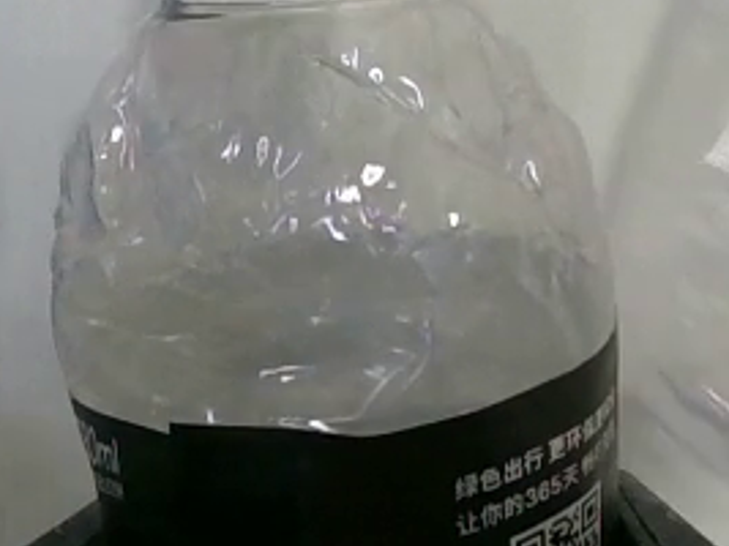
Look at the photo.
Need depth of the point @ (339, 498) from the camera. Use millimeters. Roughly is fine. Approximately 91 mm
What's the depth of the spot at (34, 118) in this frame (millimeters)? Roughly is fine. Approximately 196 mm
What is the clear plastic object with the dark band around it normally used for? Holding drinks or other liquids
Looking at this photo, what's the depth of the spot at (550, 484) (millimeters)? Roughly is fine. Approximately 99 mm
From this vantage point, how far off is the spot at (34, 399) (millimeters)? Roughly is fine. Approximately 208 mm
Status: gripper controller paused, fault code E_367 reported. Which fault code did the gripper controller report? E_367
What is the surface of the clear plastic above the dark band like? It is crinkled and shiny, with small bright reflections.
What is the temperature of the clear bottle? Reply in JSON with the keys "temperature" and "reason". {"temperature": null, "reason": "A photo can't show how warm or cold the bottle is."}
